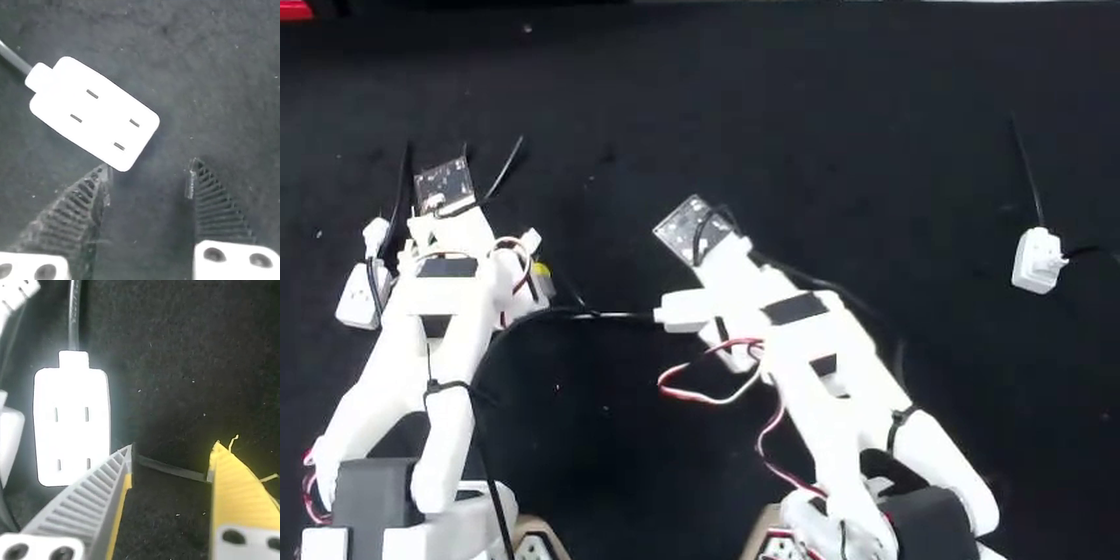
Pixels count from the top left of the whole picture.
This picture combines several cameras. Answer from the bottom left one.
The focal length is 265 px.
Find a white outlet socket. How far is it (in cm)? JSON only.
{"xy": [71, 420], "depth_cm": 11.9}
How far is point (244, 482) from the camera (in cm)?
10.1
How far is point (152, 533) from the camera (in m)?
0.150
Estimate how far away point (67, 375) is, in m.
0.117
